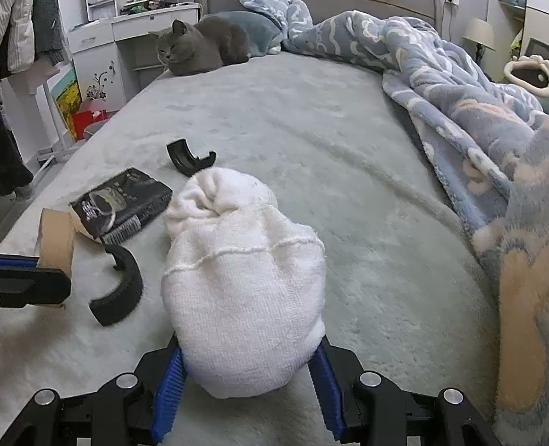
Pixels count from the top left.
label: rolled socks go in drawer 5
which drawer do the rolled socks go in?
drawer 5

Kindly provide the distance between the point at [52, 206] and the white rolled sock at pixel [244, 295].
24.4cm

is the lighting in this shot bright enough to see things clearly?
yes, bright and even

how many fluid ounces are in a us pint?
there are 16 us fluid ounces in a us pint.

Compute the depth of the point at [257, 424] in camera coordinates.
10.3cm

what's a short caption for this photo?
white bundle on a bed, cat behind

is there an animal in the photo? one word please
yes

